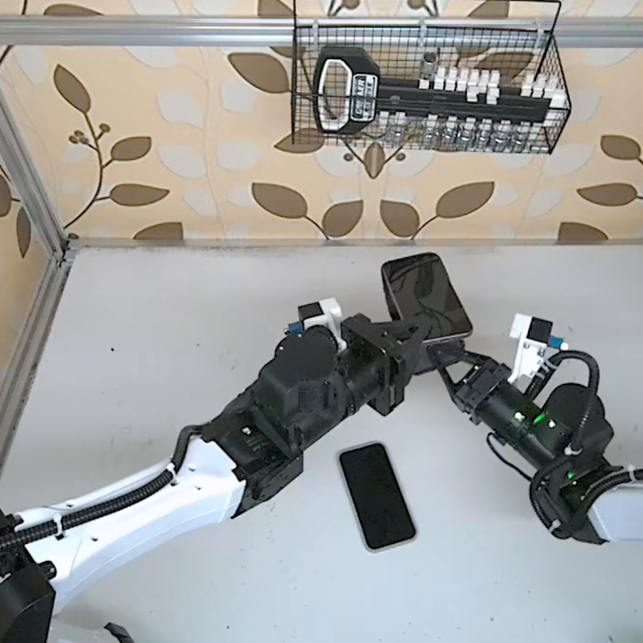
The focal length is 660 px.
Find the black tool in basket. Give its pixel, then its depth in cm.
(350, 95), 85.3 cm
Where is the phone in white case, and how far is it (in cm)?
(379, 501), 90.1 cm
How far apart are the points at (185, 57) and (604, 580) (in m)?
0.95
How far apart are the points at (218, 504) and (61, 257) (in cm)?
85.4
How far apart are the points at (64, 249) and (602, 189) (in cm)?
99.1
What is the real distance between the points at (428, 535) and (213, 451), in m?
0.43
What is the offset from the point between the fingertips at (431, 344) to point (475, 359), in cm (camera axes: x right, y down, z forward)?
4.7, 1.5, -3.9
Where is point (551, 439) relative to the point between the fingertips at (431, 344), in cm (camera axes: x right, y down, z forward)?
10.3, 9.0, -14.5
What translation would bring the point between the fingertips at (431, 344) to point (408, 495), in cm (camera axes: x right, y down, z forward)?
-1.9, 21.2, 8.2
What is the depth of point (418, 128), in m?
0.88
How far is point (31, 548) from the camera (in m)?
0.44
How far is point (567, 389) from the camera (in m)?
0.69
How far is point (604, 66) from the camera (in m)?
0.99
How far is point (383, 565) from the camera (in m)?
0.88
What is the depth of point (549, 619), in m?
0.82
